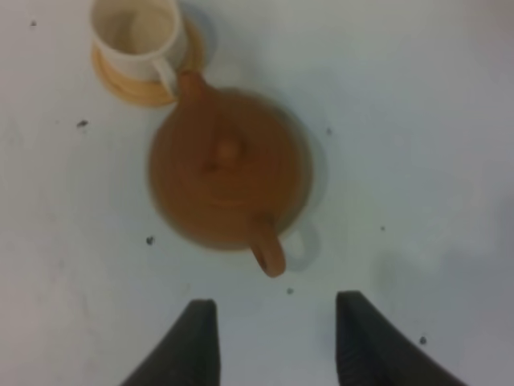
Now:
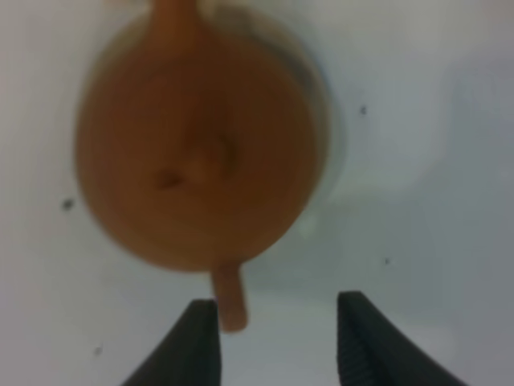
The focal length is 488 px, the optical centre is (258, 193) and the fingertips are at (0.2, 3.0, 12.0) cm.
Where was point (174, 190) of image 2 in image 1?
[214, 173]
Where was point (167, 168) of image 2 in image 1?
[207, 161]
